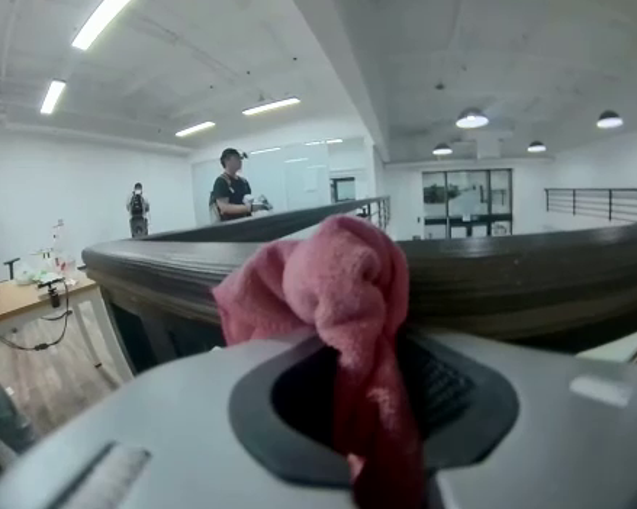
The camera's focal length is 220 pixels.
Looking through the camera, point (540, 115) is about 326 centimeters away.
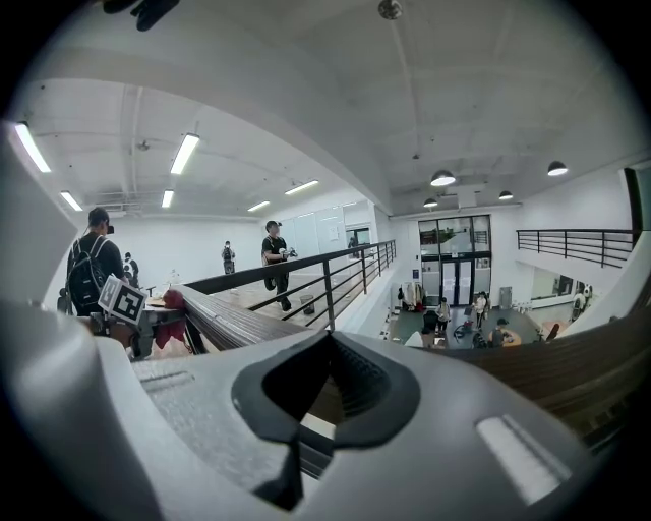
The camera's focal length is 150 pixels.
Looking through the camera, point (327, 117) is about 150 centimeters away.
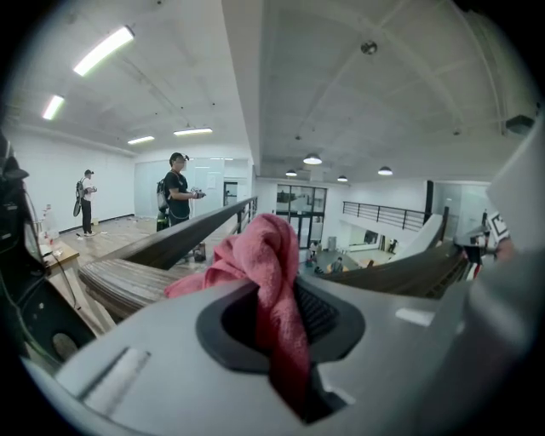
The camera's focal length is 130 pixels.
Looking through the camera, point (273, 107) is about 301 centimeters away.
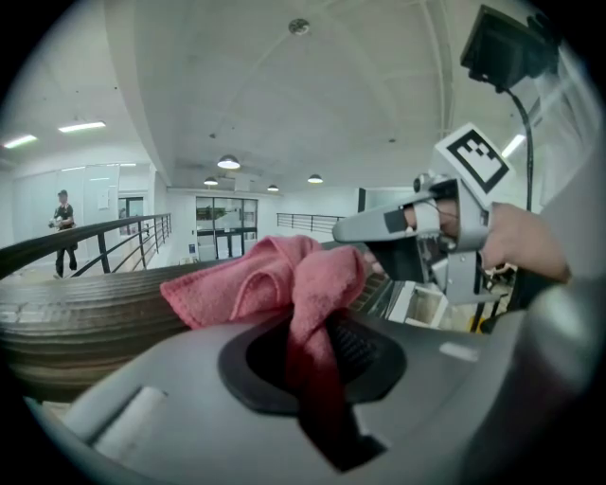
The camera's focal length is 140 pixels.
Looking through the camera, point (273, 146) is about 458 centimeters away.
